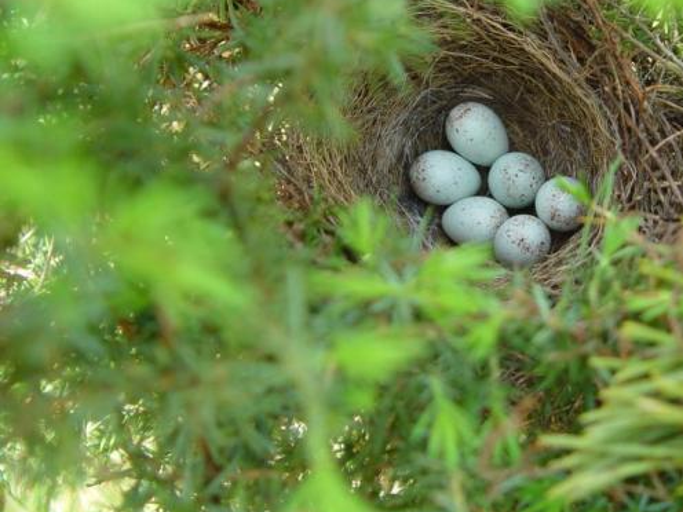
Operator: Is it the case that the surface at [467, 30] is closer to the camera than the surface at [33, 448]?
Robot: no
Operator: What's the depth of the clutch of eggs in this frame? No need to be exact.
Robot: About 37 centimeters.
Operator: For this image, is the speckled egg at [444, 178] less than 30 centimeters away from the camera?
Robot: no
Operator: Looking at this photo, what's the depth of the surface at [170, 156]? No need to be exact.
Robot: Looks like 24 centimeters.
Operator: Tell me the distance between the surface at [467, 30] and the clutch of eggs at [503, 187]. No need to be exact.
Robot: Around 5 centimeters, point to point.
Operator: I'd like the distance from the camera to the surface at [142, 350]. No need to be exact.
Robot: It's roughly 24 centimeters from the lens.
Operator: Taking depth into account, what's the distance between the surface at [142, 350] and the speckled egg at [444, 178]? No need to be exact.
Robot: 14 centimeters
